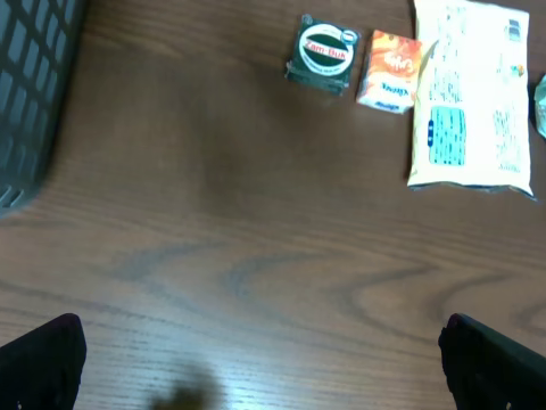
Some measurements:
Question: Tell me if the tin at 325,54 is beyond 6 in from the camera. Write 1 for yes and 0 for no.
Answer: 1

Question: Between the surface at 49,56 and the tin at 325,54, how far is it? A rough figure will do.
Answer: 10 in

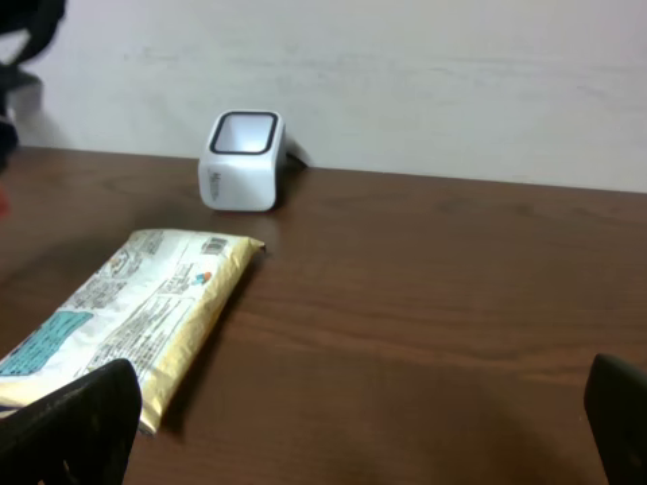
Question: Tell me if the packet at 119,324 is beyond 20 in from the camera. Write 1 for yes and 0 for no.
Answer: 0

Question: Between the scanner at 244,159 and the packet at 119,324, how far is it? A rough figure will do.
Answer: 10 in

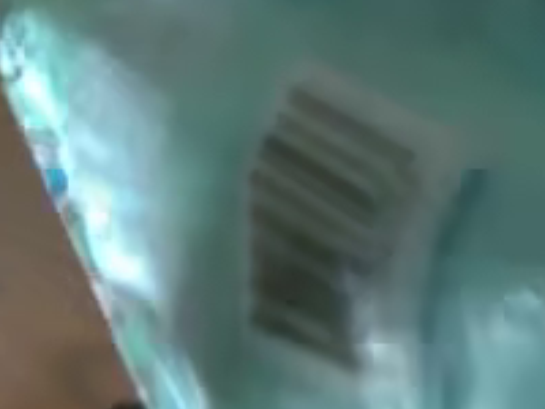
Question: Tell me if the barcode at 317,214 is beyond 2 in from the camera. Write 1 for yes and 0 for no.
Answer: 1

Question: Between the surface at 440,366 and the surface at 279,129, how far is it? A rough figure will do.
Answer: 1 in

